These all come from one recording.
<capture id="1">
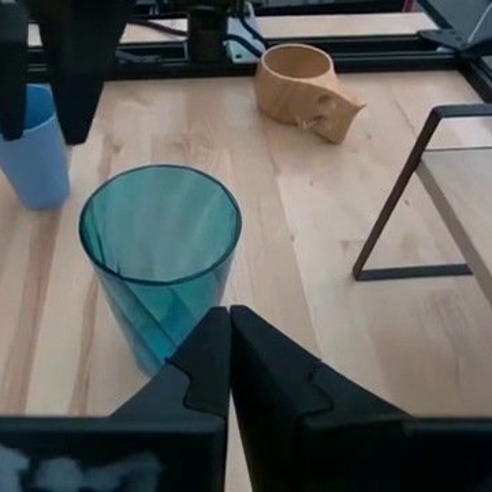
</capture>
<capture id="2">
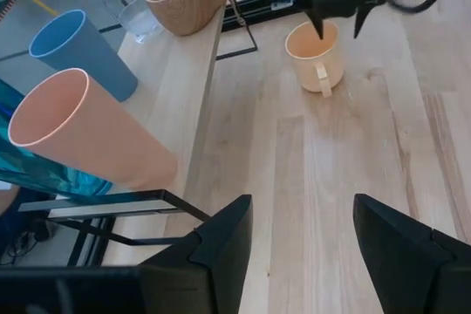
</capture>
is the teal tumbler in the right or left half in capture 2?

left

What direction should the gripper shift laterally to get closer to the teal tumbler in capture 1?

left

